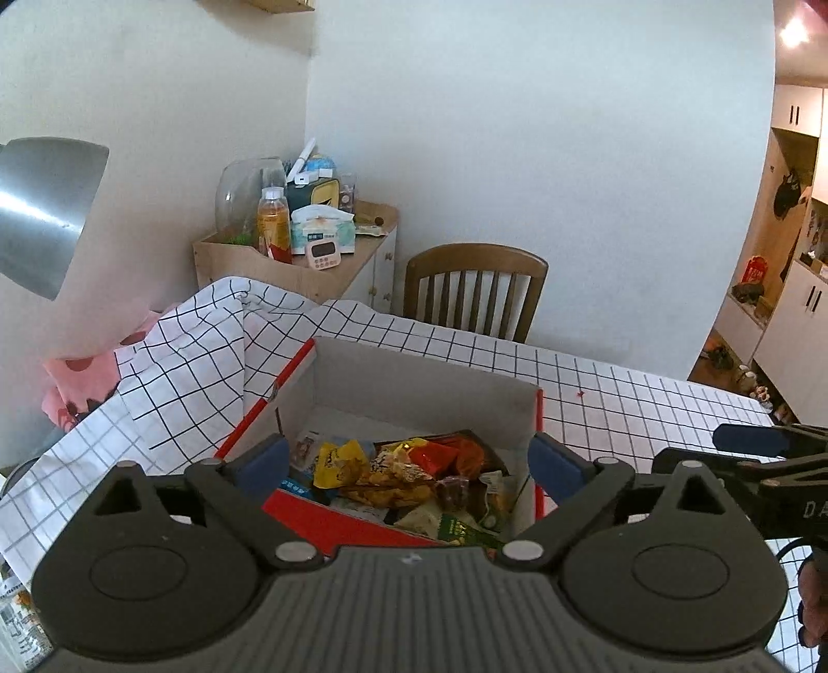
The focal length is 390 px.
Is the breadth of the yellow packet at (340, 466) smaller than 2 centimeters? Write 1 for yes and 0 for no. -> 0
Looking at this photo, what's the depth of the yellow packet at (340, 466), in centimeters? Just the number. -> 36.2
